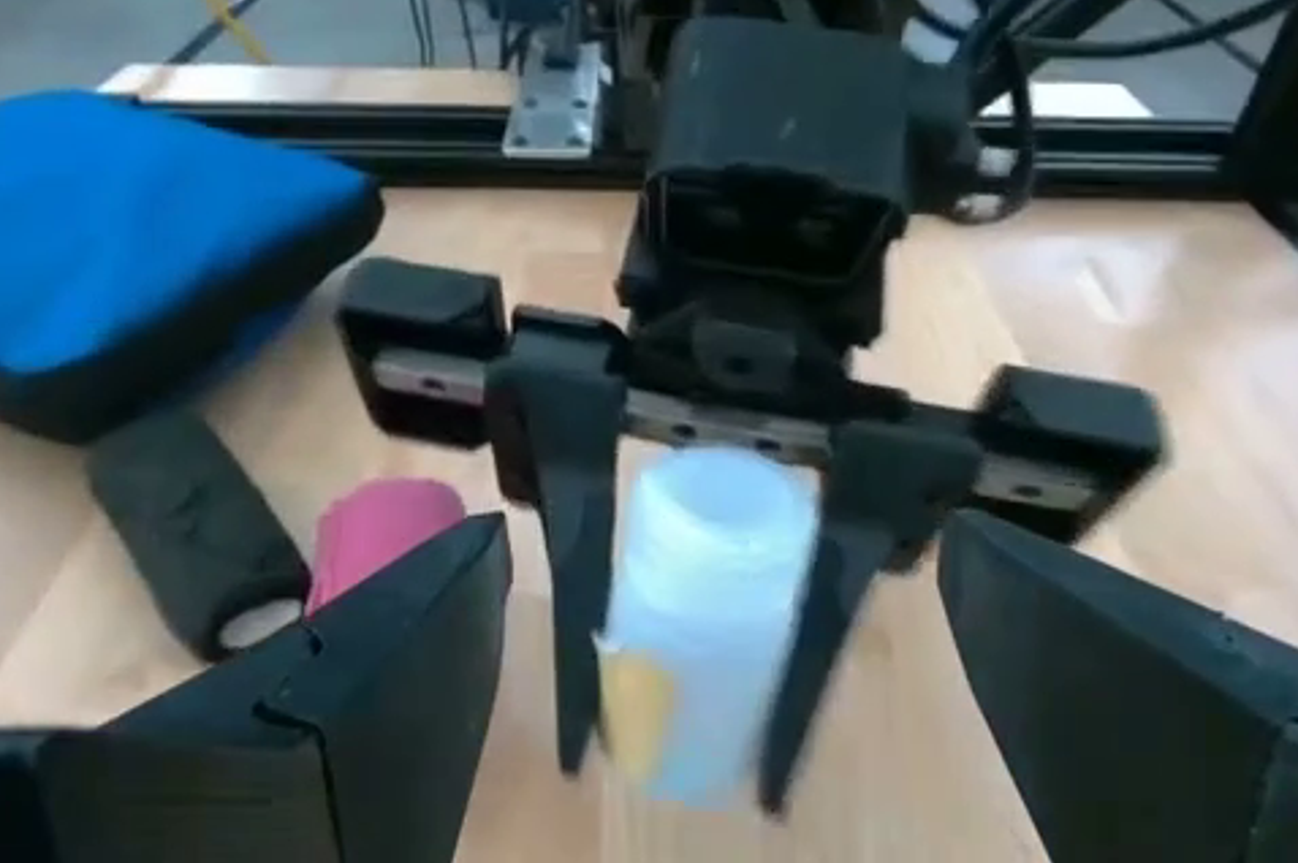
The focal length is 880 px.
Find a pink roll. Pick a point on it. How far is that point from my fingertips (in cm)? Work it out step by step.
Where the fingertips would meet: at (729, 539), depth ≈ 11.0 cm
Pink roll: at (389, 514), depth ≈ 27.3 cm
Forward = object depth − fingertip depth = 27.3 − 11.0 = 16.3 cm
Right of the fingertips ≈ -9.0 cm
Down from the fingertips ≈ 2.1 cm
Straight-line distance = √(forward² + right² + down²) = √(16.3² + (-9.0)² + 2.1²) = 18.7 cm
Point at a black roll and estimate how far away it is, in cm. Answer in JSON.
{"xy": [221, 565], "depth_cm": 26.1}
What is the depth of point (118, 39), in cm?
289.7
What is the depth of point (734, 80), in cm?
15.8
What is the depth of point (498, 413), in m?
0.188
